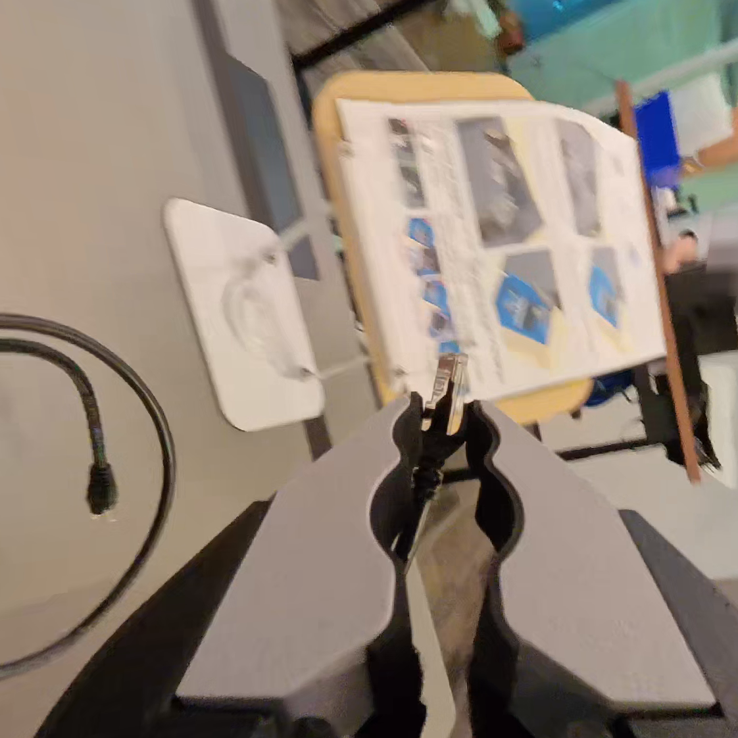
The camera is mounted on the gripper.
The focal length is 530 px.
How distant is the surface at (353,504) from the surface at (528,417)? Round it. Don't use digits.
Forty-seven centimetres.

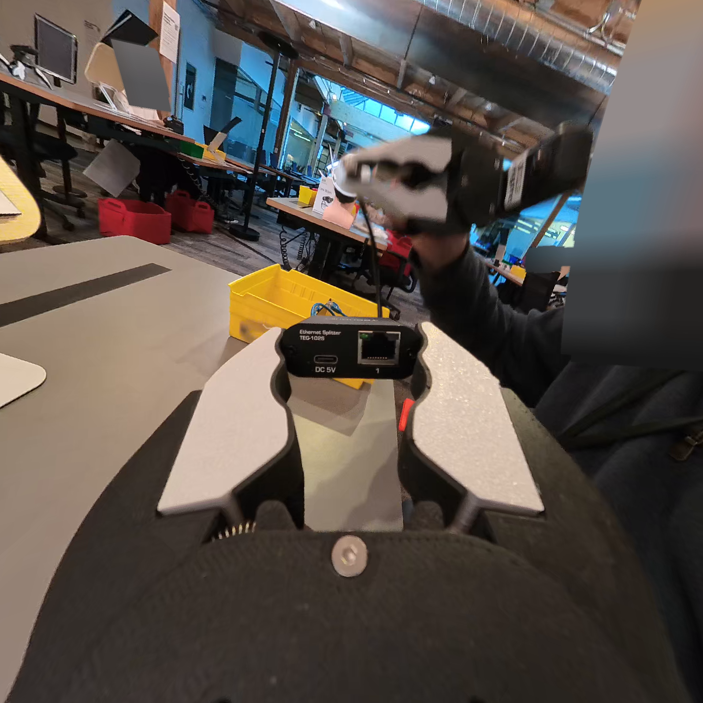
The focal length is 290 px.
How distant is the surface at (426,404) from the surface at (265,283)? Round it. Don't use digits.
Sixty-one centimetres.

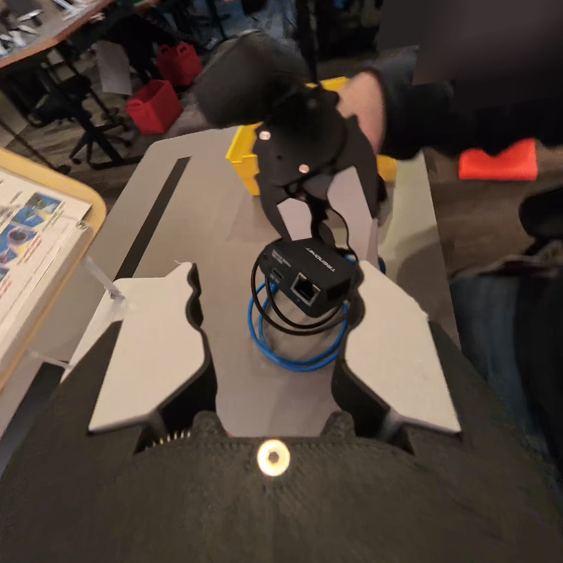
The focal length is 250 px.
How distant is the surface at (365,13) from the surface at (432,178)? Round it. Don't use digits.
Two hundred thirty centimetres.

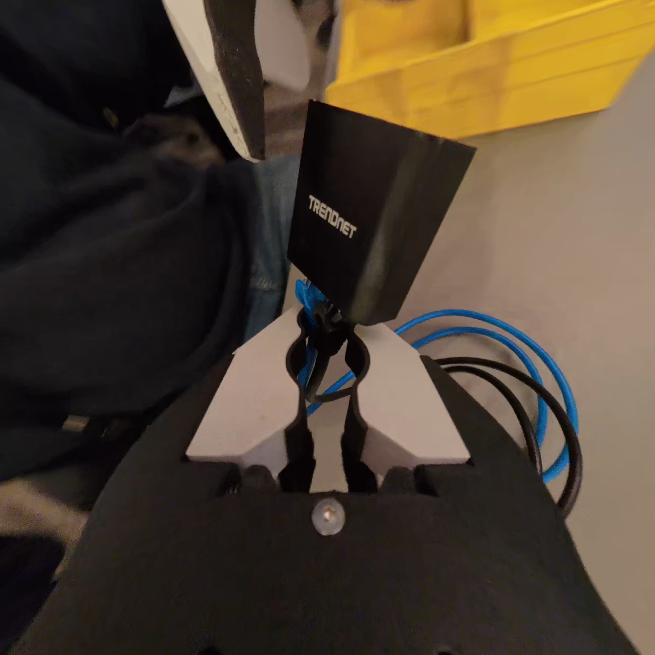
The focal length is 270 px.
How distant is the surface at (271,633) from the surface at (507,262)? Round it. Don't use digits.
Thirty-two centimetres.

